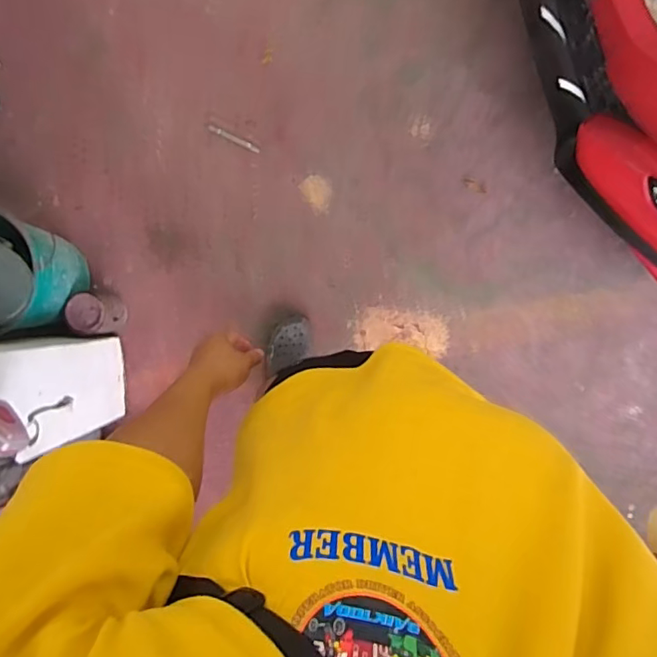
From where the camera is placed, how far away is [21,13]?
4.630 ft

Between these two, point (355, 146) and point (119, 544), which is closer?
point (119, 544)

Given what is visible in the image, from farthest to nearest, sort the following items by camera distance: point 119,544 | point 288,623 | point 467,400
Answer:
point 467,400 → point 119,544 → point 288,623

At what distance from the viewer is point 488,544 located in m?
0.267

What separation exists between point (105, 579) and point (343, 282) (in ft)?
3.984

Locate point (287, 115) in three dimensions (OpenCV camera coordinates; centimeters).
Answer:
(-10.8, -56.0, 136.7)

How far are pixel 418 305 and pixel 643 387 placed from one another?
62.5 centimetres

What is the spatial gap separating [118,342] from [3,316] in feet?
1.127

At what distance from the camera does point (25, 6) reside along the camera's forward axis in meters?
1.411

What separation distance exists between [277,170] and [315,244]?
221 mm

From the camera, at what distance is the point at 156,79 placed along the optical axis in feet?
4.611

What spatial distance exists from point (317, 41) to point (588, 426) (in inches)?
49.22

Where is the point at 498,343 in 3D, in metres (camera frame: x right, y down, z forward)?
(0.456, 0.040, 1.392)

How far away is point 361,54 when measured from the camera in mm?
1373

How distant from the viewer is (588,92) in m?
1.115

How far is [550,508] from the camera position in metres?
0.306

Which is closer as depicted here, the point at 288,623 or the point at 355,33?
the point at 288,623

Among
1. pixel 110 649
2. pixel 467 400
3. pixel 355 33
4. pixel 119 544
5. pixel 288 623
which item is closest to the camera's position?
pixel 110 649

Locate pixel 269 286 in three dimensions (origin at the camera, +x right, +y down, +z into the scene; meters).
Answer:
(-0.162, -0.115, 1.436)

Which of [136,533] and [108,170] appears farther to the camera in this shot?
[108,170]

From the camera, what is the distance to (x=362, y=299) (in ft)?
4.613

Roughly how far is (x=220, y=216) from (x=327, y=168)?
0.321 metres

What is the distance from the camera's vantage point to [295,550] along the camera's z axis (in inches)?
9.42
